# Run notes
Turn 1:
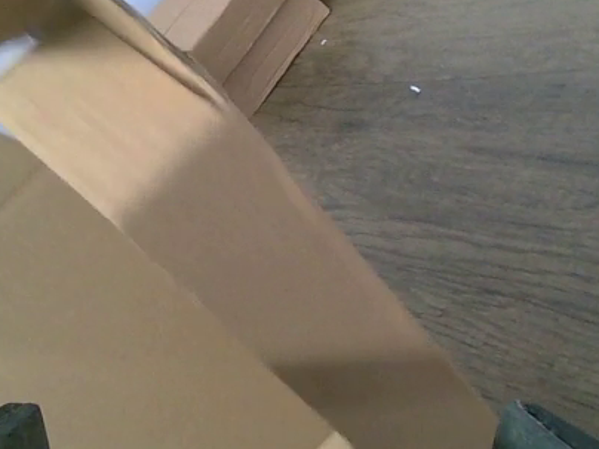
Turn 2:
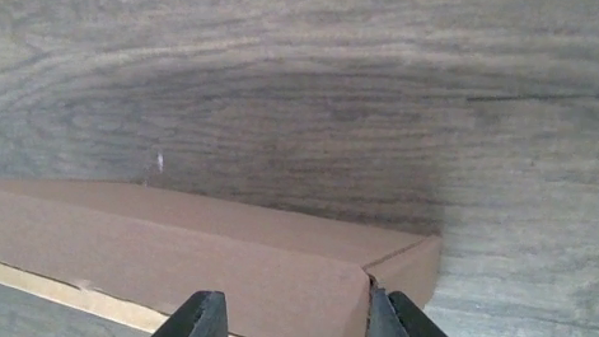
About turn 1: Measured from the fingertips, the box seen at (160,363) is 16.7cm away.
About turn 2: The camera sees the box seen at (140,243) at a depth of 16.6cm.
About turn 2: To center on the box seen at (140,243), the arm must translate left.
